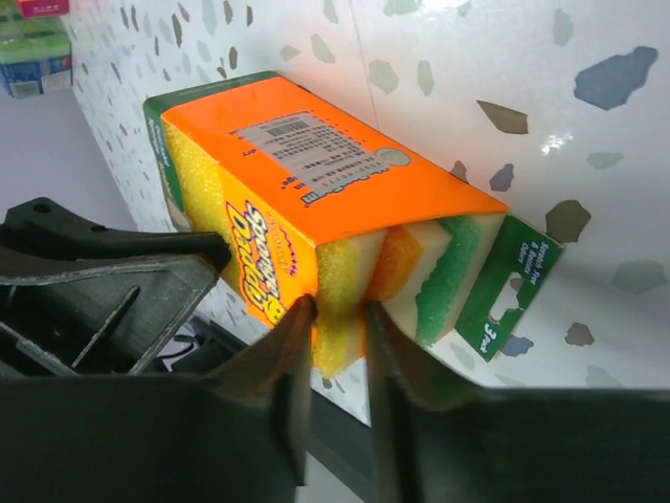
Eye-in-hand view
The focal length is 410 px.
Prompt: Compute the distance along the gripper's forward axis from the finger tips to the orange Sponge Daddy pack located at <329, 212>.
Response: 11 mm

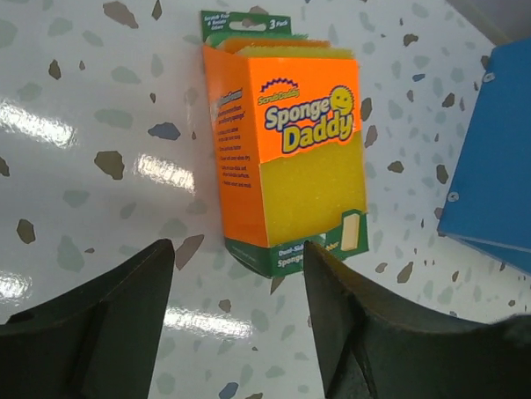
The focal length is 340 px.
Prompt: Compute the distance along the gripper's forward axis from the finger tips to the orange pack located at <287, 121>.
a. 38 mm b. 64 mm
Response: b

